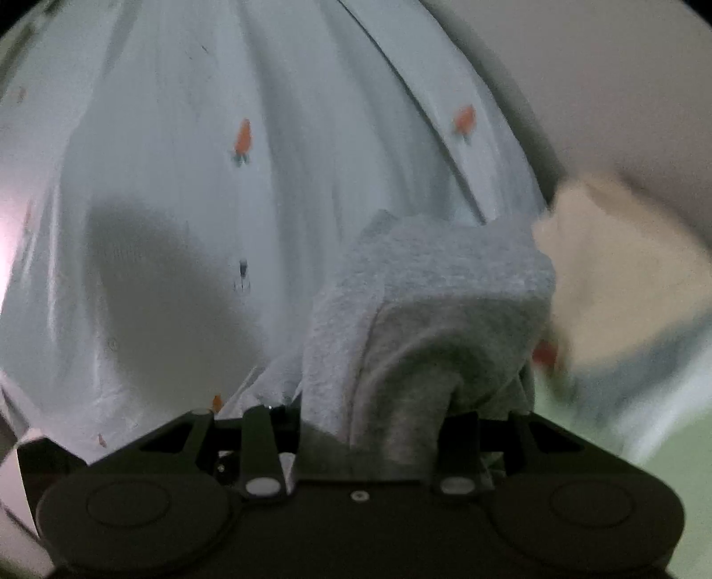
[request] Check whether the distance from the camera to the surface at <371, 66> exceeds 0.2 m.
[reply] yes
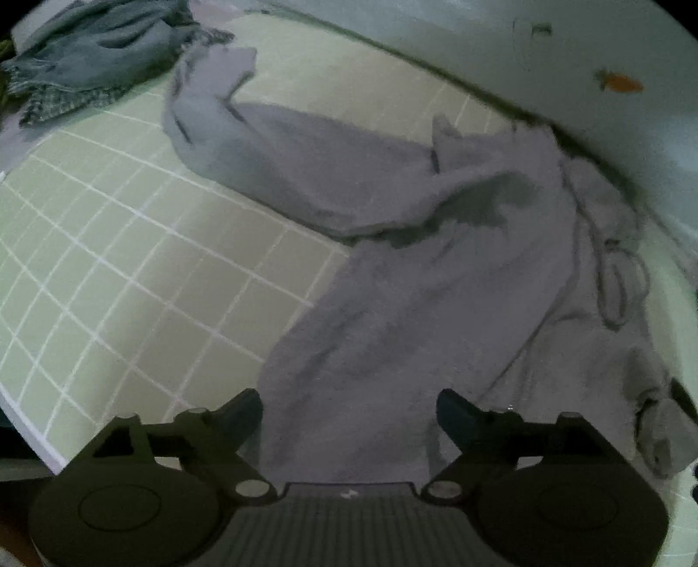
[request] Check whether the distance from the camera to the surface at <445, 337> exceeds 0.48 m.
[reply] no
